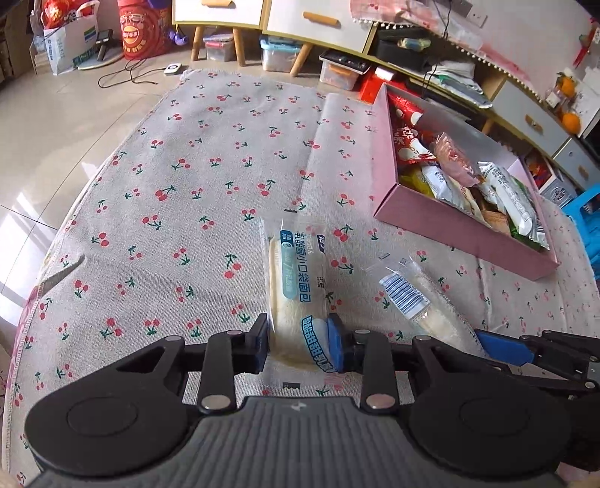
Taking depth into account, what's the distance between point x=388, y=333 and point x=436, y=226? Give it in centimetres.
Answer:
~10.4 cm
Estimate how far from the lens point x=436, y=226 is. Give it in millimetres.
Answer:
~223 mm
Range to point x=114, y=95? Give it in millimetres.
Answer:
~758 mm
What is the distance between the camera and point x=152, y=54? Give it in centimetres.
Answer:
~89.8 cm
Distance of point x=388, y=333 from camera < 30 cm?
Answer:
Yes
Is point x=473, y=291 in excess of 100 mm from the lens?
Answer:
Yes
